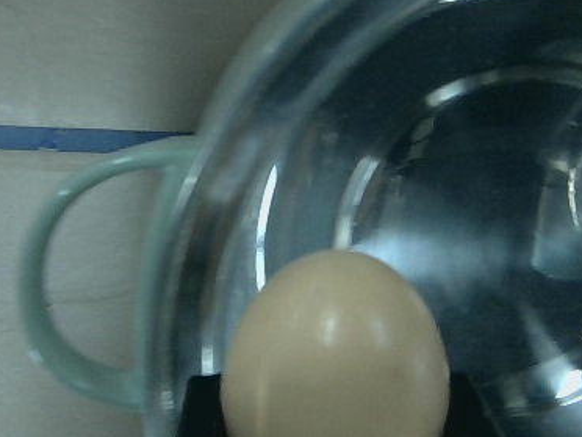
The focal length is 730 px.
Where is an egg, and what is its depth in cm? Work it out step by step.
Position in the image: (337, 375)
Endpoints: (221, 390), (448, 390)
Span in the image = 448 - 221 = 227 px
Physical span ≈ 4.4 cm
Distance from the camera = focal length × physical span / span in the image = 730 × 4.4 / 227 = 14.1 cm
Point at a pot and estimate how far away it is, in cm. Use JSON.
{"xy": [507, 101], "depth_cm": 25.8}
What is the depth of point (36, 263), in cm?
18.7
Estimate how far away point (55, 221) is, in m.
0.188
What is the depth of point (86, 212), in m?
0.308
